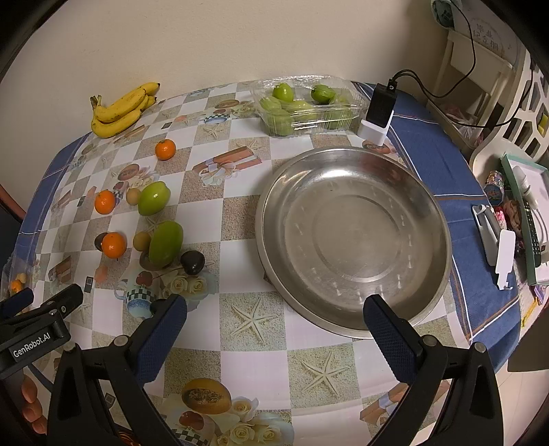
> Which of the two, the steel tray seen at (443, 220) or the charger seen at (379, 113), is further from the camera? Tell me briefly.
The charger is further away.
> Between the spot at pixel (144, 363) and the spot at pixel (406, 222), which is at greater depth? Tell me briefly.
The spot at pixel (406, 222) is further.
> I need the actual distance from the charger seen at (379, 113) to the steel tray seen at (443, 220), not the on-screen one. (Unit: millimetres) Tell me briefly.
Approximately 190 millimeters.
